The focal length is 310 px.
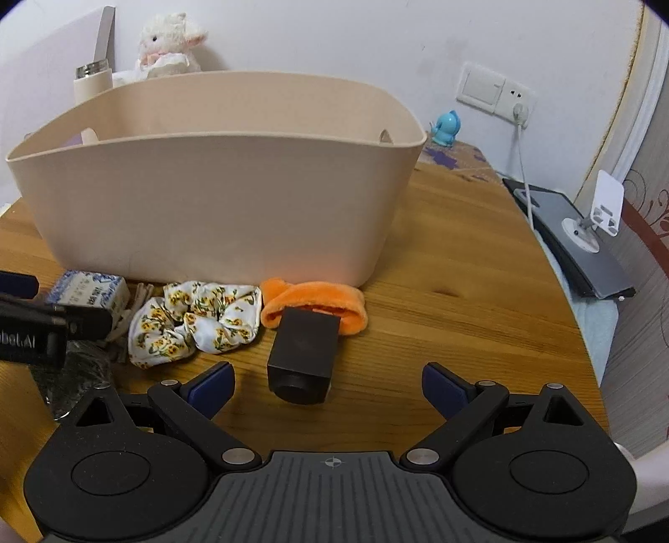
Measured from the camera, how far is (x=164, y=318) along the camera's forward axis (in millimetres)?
165

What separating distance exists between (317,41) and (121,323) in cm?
58.2

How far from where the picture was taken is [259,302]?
0.630ft

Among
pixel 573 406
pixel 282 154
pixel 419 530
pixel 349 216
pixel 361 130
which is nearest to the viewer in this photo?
pixel 419 530

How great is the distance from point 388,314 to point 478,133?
0.550m

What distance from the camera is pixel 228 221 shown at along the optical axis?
15.5cm

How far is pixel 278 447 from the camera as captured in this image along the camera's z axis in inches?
5.78

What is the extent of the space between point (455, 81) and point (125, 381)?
2.216 feet

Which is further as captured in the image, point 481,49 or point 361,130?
point 481,49

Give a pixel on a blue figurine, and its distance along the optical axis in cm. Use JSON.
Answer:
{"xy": [447, 128], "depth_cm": 48.1}

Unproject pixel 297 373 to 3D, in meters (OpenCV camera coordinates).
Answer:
(-0.017, 0.039, 0.145)

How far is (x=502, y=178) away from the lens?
0.590 metres

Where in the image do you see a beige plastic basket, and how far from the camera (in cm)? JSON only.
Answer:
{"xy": [209, 200], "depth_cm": 14.3}

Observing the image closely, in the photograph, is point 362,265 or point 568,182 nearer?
point 362,265

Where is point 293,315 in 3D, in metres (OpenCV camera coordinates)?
(-0.021, 0.013, 0.166)

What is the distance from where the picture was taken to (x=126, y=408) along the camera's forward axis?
2.81 inches

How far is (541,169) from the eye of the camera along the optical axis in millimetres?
570

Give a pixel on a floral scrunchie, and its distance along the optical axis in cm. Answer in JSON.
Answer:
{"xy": [197, 321], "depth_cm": 16.8}

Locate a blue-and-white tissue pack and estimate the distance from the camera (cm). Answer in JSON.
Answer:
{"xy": [90, 291], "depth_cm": 16.2}

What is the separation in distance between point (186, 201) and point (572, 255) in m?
0.558

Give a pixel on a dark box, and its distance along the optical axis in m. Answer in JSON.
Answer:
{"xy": [302, 353], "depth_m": 0.152}

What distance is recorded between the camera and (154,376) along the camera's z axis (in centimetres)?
16.0

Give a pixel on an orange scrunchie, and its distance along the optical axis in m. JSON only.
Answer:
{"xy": [313, 303], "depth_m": 0.180}
